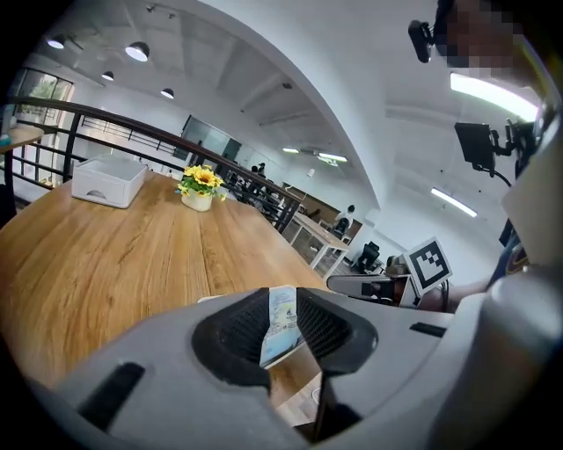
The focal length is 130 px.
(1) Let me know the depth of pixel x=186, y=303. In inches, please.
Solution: Pixel x=186, y=303 sits about 7.3 inches away.
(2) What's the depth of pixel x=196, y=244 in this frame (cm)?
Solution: The camera is 33.1 centimetres from pixel x=196, y=244.
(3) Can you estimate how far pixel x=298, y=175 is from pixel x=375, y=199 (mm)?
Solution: It's about 3581 millimetres.
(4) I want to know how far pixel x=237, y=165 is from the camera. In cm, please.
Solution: Looks like 111.9 centimetres.
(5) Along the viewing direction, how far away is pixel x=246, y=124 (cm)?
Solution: Roughly 482.1 centimetres from the viewpoint.
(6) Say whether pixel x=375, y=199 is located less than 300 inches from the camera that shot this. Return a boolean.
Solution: true
